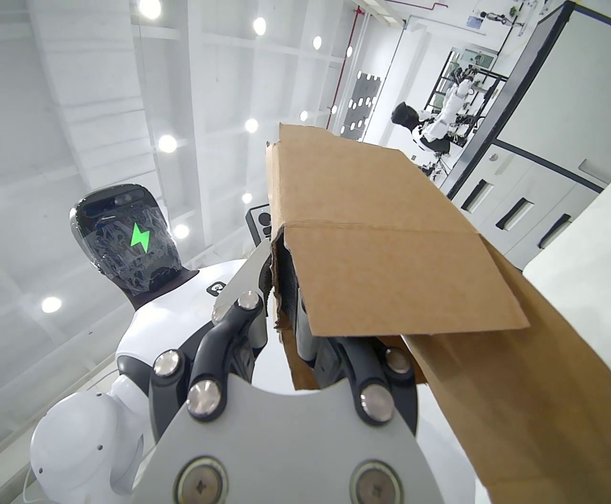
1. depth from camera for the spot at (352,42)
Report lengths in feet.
19.7 feet.
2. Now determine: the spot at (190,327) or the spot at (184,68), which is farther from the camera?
The spot at (184,68).
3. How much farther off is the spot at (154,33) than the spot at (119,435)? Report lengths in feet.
8.2 feet.
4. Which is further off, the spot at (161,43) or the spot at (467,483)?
The spot at (161,43).
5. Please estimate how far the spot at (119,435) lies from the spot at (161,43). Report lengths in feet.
14.1 feet.
